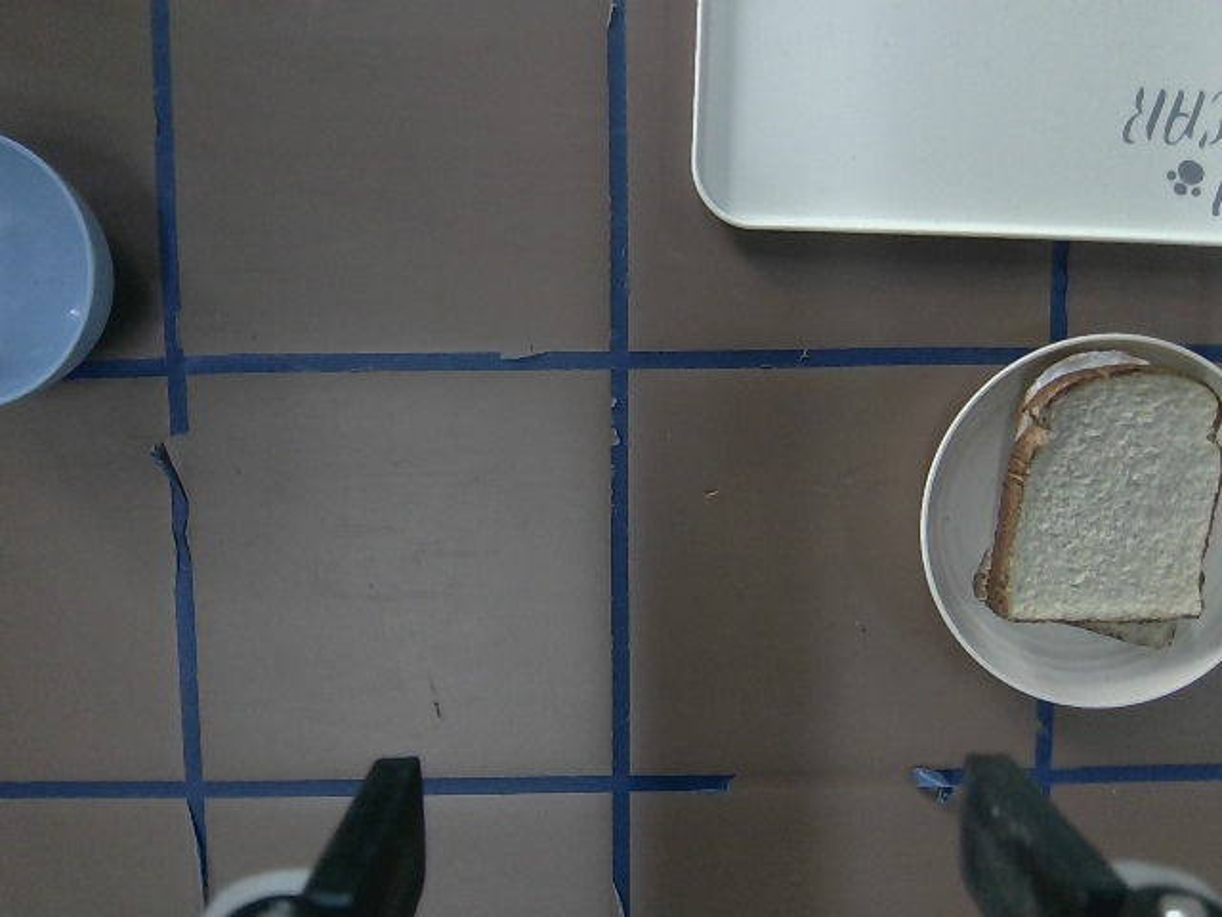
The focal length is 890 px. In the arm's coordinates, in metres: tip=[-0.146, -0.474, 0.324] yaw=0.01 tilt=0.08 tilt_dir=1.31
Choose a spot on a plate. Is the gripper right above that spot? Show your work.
Plate: pixel (1072, 667)
Where the gripper would land: (631, 545)
Offset right in the picture ≈ 0.240 m
Offset up in the picture ≈ -0.072 m
Picture right, in the arm's axes = (cos(yaw), sin(yaw)) = (cos(0.01), sin(0.01)) = (1.000, 0.010)
Picture up, in the arm's axes = (-sin(yaw), cos(yaw)) = (-0.010, 1.000)
Move = offset right · picture right + offset up · picture up = 0.240 · (1.000, 0.010) + (-0.072) · (-0.010, 1.000) = (0.241, -0.070) m
New position = tip + move = (-0.146, -0.474) + (0.241, -0.070) = (0.095, -0.544) m
Distance to move = √(0.241² + (-0.070)²) = 0.251 m
Lined up (within 0.02 m)? 0.251 ≥ 0.02, so no
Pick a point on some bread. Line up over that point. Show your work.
Bread: pixel (1114, 472)
Where the gripper would land: (631, 545)
Offset right in the picture ≈ 0.241 m
Offset up in the picture ≈ 0.037 m
Picture right, in the arm's axes = (cos(yaw), sin(yaw)) = (cos(0.01), sin(0.01)) = (1.000, 0.010)
Picture up, in the arm's axes = (-sin(yaw), cos(yaw)) = (-0.010, 1.000)
Move = offset right · picture right + offset up · picture up = 0.241 · (1.000, 0.010) + 0.037 · (-0.010, 1.000) = (0.241, 0.039) m
New position = tip + move = (-0.146, -0.474) + (0.241, 0.039) = (0.095, -0.435) m
Distance to move = √(0.241² + 0.039²) = 0.244 m
Lined up to begin with (within 0.02 m)? 0.244 ≥ 0.02, so no
